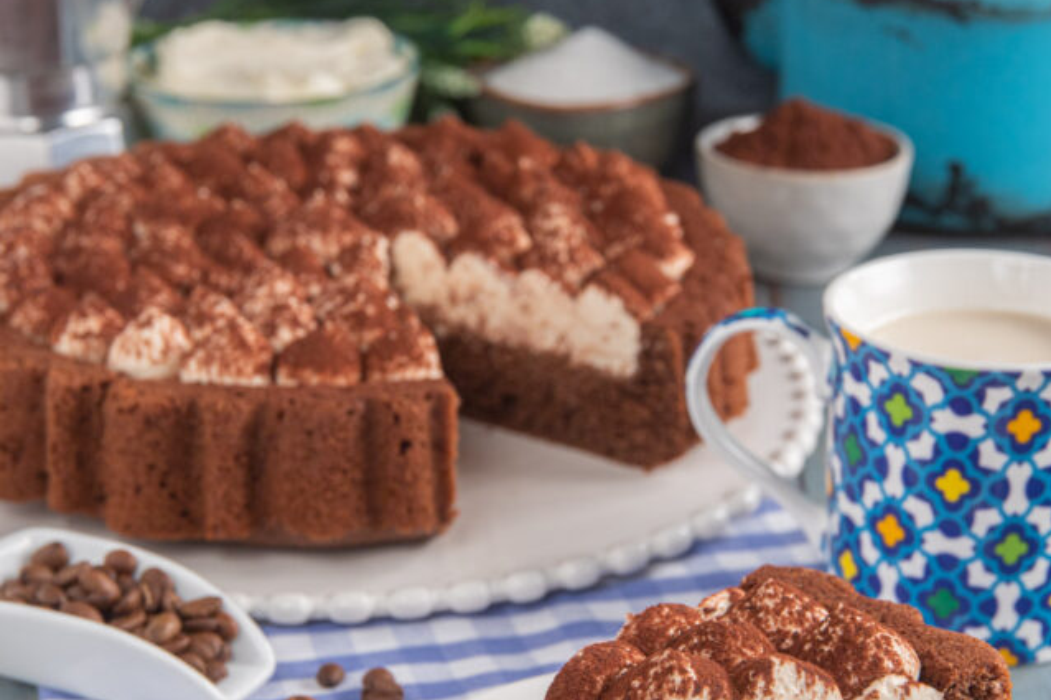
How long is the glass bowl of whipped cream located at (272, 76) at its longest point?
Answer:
121 millimeters
